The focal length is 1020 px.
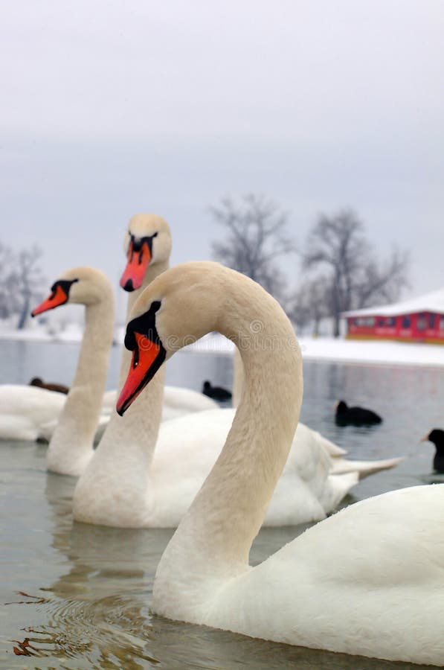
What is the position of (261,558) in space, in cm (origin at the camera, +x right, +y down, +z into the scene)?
(18, 102, 466)

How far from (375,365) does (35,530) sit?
133 ft

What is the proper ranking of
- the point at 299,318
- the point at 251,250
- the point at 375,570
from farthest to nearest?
the point at 299,318 → the point at 251,250 → the point at 375,570

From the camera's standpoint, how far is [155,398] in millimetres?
5504

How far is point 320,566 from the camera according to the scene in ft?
9.87

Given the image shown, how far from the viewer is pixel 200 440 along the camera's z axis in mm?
5438

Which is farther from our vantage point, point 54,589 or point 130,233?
point 130,233

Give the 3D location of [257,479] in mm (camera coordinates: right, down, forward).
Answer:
(123, 497, 3506)

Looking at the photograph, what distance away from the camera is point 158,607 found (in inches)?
136

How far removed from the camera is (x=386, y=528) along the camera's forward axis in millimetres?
2961

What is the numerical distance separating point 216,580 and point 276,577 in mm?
339

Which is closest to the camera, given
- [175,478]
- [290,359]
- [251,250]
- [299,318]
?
[290,359]

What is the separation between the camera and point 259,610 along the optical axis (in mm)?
3105

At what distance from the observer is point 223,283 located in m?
3.40

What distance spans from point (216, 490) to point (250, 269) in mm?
59210

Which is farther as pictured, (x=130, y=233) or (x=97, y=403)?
(x=97, y=403)

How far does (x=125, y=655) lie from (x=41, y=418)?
6.16 metres

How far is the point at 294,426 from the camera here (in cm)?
354

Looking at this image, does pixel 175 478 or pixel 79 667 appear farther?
pixel 175 478

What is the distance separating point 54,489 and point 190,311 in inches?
139

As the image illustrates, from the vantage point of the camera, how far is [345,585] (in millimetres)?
2965

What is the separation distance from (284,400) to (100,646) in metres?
1.00

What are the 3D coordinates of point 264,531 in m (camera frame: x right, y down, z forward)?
(0.22, 1.00, 5.23)
